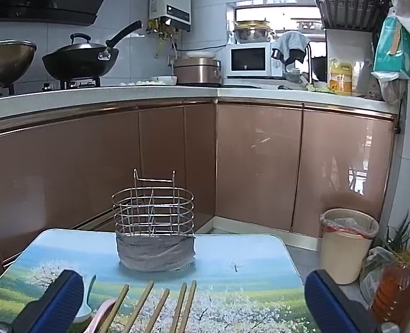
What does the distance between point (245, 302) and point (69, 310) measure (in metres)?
0.372

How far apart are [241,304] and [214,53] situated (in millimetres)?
1781

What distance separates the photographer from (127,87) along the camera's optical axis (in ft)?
2.652

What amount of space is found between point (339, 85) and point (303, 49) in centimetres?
31.4

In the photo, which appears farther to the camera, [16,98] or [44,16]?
[44,16]

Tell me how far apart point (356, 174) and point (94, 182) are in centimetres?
108.1

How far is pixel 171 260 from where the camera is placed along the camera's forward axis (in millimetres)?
460

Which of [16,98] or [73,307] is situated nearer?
[73,307]

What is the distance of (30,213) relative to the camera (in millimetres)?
565

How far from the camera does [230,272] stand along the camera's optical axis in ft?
1.581

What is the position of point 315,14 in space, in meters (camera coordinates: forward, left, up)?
(1.589, -0.766, 1.070)

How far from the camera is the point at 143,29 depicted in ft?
5.227

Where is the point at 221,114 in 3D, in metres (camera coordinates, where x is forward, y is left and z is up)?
(1.390, -0.086, 0.265)

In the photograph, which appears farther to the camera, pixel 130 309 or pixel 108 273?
pixel 108 273

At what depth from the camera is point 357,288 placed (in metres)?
0.987

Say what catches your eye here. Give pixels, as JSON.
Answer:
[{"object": "wire holder", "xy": [154, 210]}]

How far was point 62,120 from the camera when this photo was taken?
0.626 m

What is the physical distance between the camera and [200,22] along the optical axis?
1.841 meters
